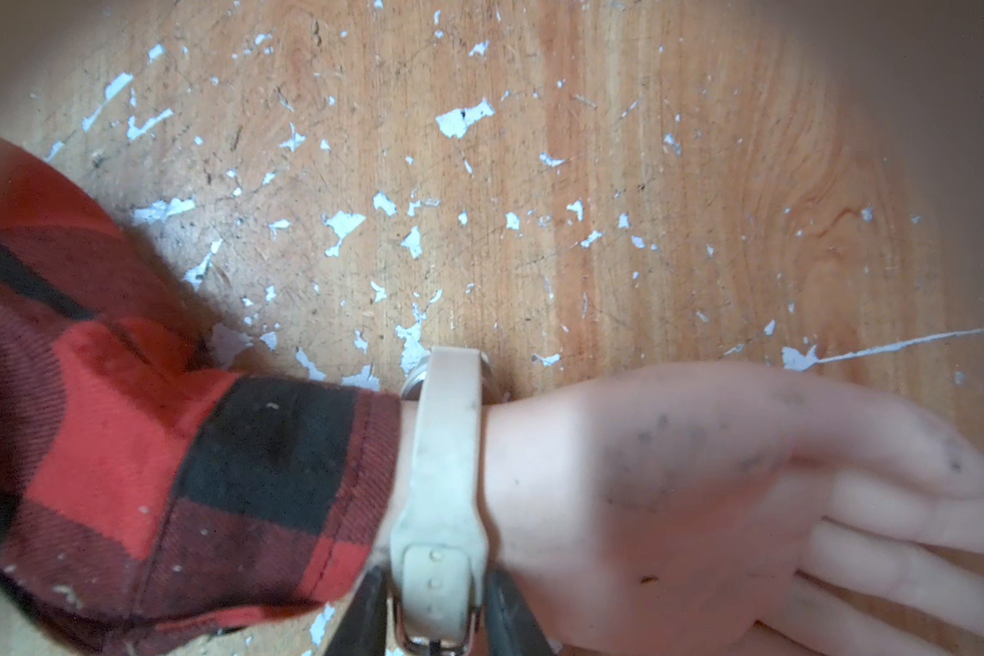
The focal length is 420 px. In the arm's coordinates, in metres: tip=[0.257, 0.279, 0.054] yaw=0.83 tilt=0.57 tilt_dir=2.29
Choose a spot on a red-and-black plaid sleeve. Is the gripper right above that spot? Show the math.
Red-and-black plaid sleeve: pixel (162, 496)
Spot straight below the gripper: (439, 598)
Error right in the image ≈ -0.056 m
Error up in the image ≈ 0.023 m
Image right, in the arm's axes = (cos(yaw), sin(yaw)) = (cos(0.83), sin(0.83)) = (0.675, 0.738)
Image up, in the arm's axes = (-sin(yaw), cos(yaw)) = (-0.738, 0.675)
Move = error right × image right + error up × image up = -0.056 × (0.675, 0.738) + 0.023 × (-0.738, 0.675) = (-0.055, -0.026) m
Goal = tip + move = (0.257, 0.279) + (-0.055, -0.026) = (0.202, 0.253) m
Distance to move = √((-0.055)² + (-0.026)²) = 0.061 m
Lined up (within 0.02 m)? 0.061 ≥ 0.02, so no
